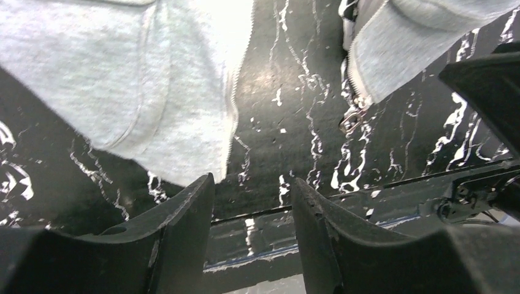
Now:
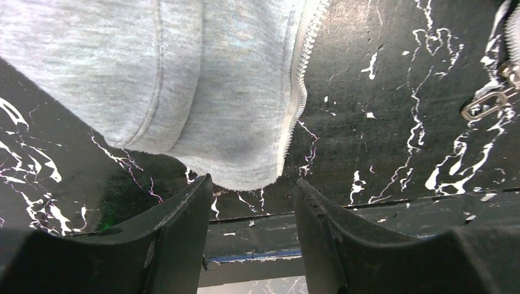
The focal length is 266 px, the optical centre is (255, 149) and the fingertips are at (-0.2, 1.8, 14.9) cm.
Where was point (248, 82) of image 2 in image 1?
[198, 106]
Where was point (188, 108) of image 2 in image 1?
[158, 120]
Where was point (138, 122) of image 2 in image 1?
[123, 128]
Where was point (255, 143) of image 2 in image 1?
[204, 150]
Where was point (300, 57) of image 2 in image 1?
[231, 87]
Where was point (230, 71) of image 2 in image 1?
[186, 98]
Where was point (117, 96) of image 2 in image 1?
[108, 112]
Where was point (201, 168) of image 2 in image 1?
[164, 172]
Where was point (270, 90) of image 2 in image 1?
[213, 111]
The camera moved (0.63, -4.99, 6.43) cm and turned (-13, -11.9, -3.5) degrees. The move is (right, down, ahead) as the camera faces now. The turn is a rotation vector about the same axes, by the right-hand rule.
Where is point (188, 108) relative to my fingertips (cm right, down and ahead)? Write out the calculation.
In image 1: (158, 120)
Lens distortion: small
With the camera's turn undone = (158, 120) rotated by (13, 11.9, 3.5) degrees = (217, 55)
Disparity in y = 55 − 108 = -53 px
Pixels from centre = 55 − 149 = -94 px
Depth = (focal length × move down − pixels from centre × move ahead) ÷ disparity = (266 × (-4.99) − (-94) × 6.43) ÷ (-53) = (-1327.34 − (-604.42)) ÷ (-53) = -722.92 ÷ (-53) = 13.6 cm
Right of the camera = (x − centre x) × depth ÷ focal length = (188 − 255) × 13.6 ÷ 266 = -3.4 cm
Down from the camera = (y − centre y) × depth ÷ focal length = (108 − 149) × 13.6 ÷ 266 = -2.1 cm
Offset = (right, down, depth) − fingertips = (-3.4, -2.1, 13.6) − (-0.2, 1.8, 14.9) = (-3.2, -3.9, -1.3) cm
Between the fingers? no
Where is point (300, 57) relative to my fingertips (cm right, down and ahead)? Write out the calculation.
In image 1: (231, 87)
Lens distortion: small
With the camera's turn undone = (231, 87) rotated by (13, 11.9, 3.5) degrees = (293, 18)
Disparity in y = 18 − 57 = -39 px
Pixels from centre = 18 − 149 = -131 px
Depth = (focal length × move down − pixels from centre × move ahead) ÷ disparity = (266 × (-4.99) − (-131) × 6.43) ÷ (-39) = (-1327.34 − (-842.33)) ÷ (-39) = -485.01 ÷ (-39) = 12.4 cm
Right of the camera = (x − centre x) × depth ÷ focal length = (300 − 255) × 12.4 ÷ 266 = 2.1 cm
Down from the camera = (y − centre y) × depth ÷ focal length = (57 − 149) × 12.4 ÷ 266 = -4.3 cm
Offset = (right, down, depth) − fingertips = (2.1, -4.3, 12.4) − (-0.2, 1.8, 14.9) = (2.3, -6.1, -2.5) cm
Between the fingers? no
